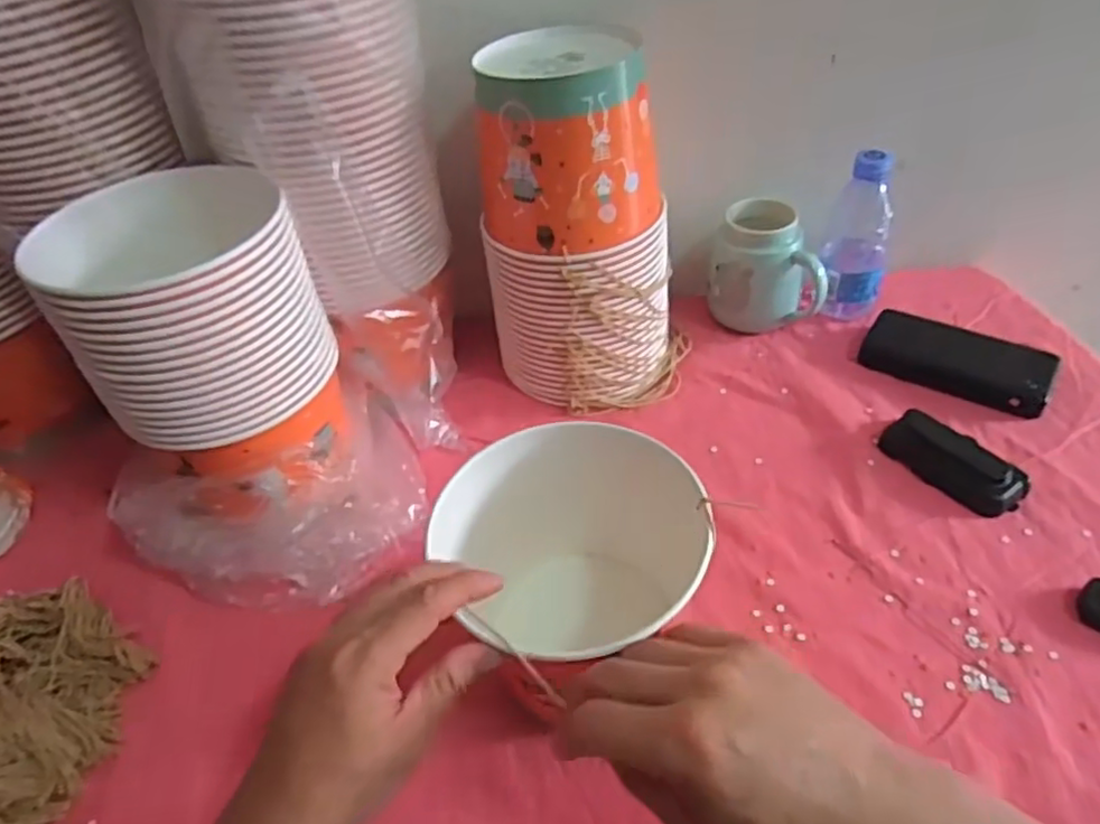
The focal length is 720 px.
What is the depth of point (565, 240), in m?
0.55
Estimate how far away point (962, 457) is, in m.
0.56
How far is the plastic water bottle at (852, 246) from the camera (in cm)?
69.3
